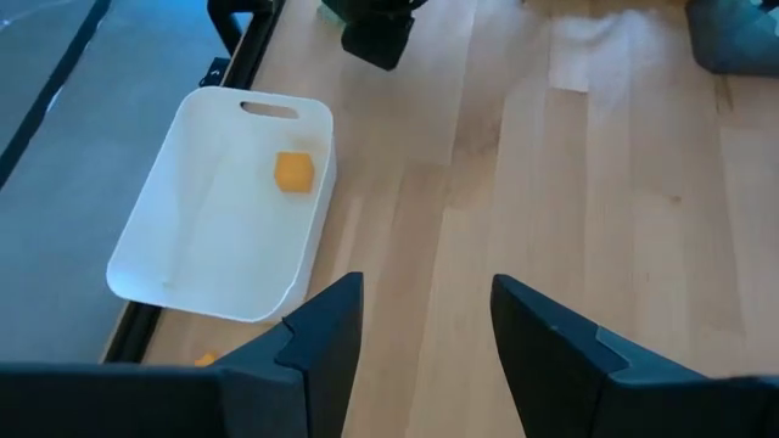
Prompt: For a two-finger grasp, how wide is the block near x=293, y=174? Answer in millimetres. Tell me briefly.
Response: The breadth of the block near x=293, y=174 is about 38 mm.

